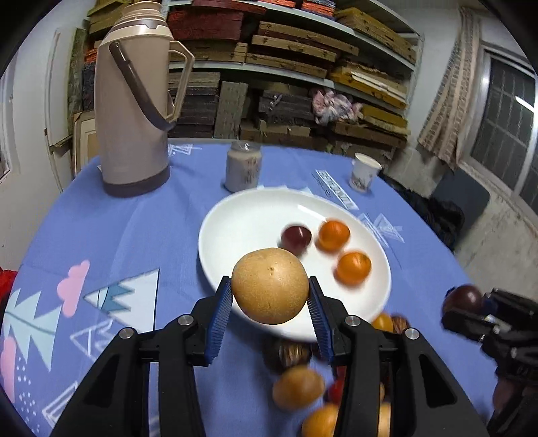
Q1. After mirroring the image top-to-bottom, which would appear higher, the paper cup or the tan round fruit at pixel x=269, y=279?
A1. the tan round fruit

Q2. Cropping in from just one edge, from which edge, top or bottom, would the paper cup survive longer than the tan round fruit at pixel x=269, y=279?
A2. bottom

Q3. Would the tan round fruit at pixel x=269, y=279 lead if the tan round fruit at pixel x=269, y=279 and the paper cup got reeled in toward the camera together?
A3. yes

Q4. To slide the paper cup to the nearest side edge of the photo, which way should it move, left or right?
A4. right

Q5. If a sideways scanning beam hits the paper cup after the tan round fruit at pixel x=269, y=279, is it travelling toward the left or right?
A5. right

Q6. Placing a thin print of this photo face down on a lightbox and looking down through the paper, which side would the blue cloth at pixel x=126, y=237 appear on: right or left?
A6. right

